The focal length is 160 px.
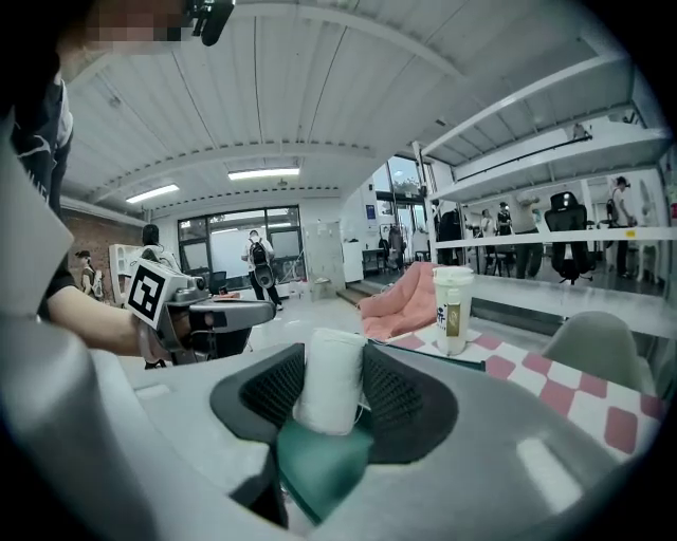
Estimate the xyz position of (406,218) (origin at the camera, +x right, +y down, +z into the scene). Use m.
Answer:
(2.721, -1.812, 5.509)

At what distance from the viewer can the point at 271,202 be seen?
13.399 feet

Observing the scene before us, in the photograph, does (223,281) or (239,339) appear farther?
(223,281)

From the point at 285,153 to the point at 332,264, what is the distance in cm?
266.1

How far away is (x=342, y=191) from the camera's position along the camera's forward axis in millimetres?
4423

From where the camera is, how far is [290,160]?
8.808 feet

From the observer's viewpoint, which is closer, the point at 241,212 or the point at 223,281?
the point at 223,281

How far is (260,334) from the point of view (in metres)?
2.345

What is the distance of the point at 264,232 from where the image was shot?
4263 millimetres

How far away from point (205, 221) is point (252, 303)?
516.6 cm

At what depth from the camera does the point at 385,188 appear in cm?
523.1

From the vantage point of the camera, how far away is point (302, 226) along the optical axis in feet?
14.286

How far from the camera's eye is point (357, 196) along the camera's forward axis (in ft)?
15.242

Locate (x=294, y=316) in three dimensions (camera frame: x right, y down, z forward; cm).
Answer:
(-75.2, 96.2, 297.0)

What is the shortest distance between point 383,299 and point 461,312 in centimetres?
115.0

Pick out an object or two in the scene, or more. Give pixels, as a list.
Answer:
- white roll [330, 379]

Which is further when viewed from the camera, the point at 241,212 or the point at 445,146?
the point at 241,212

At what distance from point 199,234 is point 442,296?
5368 mm
